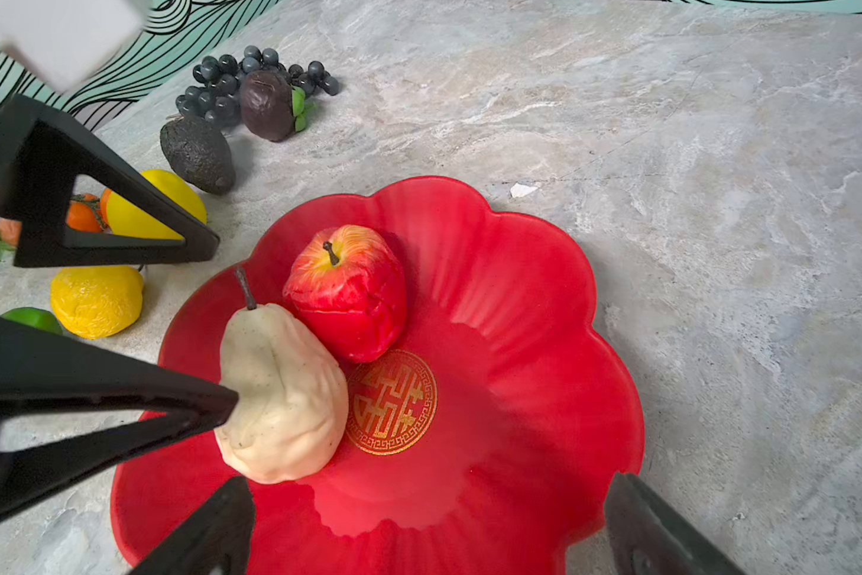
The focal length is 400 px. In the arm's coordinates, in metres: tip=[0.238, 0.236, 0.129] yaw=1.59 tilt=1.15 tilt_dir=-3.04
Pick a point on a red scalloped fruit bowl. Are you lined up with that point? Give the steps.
Red scalloped fruit bowl: pixel (430, 531)
Where the gripper would land, going straight down: (467, 548)
Offset right in the image ~ -0.019 m
Offset up in the image ~ 0.007 m
Image right, in the arm's axes = (cos(yaw), sin(yaw)) = (cos(1.59), sin(1.59)) = (-0.019, 1.000)
Image up, in the arm's axes = (-sin(yaw), cos(yaw)) = (-1.000, -0.019)
Move = offset right * image right + offset up * image up = -0.019 * (-0.019, 1.000) + 0.007 * (-1.000, -0.019) = (-0.007, -0.019) m
Target = tip + move = (0.238, 0.236) + (-0.007, -0.019) = (0.231, 0.217) m
Distance to move = sqrt((-0.007)**2 + (-0.019)**2) = 0.02025 m
Lined up (within 0.02 m)? 0.02025 >= 0.02, so no
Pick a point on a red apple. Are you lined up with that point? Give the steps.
Red apple: pixel (343, 290)
Where the gripper would land, going straight down: (467, 548)
Offset right in the image ~ -0.053 m
Offset up in the image ~ 0.102 m
Image right, in the arm's axes = (cos(yaw), sin(yaw)) = (cos(1.59), sin(1.59)) = (-0.019, 1.000)
Image up, in the arm's axes = (-sin(yaw), cos(yaw)) = (-1.000, -0.019)
Move = offset right * image right + offset up * image up = -0.053 * (-0.019, 1.000) + 0.102 * (-1.000, -0.019) = (-0.101, -0.055) m
Target = tip + move = (0.238, 0.236) + (-0.101, -0.055) = (0.137, 0.181) m
Distance to move = sqrt((-0.101)**2 + (-0.055)**2) = 0.115 m
Lined up (within 0.02 m)? 0.115 >= 0.02, so no
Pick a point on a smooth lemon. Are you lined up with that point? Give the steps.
Smooth lemon: pixel (94, 294)
Where the gripper would land, going straight down: (467, 548)
Offset right in the image ~ -0.254 m
Offset up in the image ~ 0.146 m
Image right, in the arm's axes = (cos(yaw), sin(yaw)) = (cos(1.59), sin(1.59)) = (-0.019, 1.000)
Image up, in the arm's axes = (-sin(yaw), cos(yaw)) = (-1.000, -0.019)
Move = offset right * image right + offset up * image up = -0.254 * (-0.019, 1.000) + 0.146 * (-1.000, -0.019) = (-0.141, -0.257) m
Target = tip + move = (0.238, 0.236) + (-0.141, -0.257) = (0.097, -0.021) m
Distance to move = sqrt((-0.141)**2 + (-0.257)**2) = 0.293 m
Lined up (within 0.02 m)? 0.293 >= 0.02, so no
